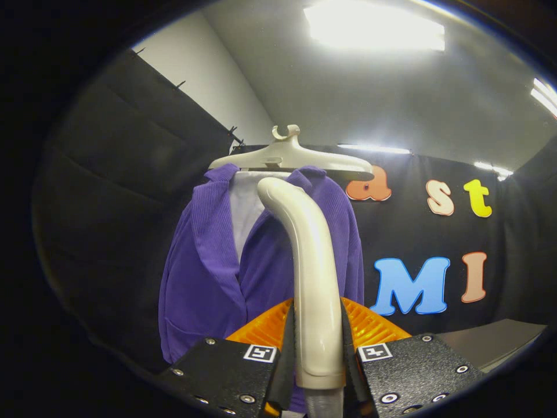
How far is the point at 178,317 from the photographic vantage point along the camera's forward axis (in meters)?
0.27

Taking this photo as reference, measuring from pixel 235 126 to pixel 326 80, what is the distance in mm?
1227

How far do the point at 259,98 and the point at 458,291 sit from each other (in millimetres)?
3063

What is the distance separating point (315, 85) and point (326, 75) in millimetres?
234

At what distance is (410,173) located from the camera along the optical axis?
0.85 metres

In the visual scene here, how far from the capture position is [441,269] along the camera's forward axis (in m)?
0.56

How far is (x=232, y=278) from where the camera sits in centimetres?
26.0

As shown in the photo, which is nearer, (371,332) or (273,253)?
(371,332)

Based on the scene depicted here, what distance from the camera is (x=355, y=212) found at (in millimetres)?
854

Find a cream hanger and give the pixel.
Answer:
[290,158]

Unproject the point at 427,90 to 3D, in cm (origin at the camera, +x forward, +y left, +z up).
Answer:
(122.4, -156.7, 163.2)

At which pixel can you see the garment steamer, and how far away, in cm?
(311,273), 11.2 cm

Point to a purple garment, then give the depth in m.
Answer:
(212,273), 0.255 m

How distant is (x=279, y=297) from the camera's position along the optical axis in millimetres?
230

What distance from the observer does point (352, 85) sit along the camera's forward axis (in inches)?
66.18

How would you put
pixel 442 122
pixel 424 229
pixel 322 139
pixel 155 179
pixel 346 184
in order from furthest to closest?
pixel 322 139, pixel 442 122, pixel 346 184, pixel 155 179, pixel 424 229

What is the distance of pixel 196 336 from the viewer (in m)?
0.25

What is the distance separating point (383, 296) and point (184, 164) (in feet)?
4.00

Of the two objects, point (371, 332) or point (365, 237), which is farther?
point (365, 237)

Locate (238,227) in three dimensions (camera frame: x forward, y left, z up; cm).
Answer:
(32.5, 7.1, -3.7)
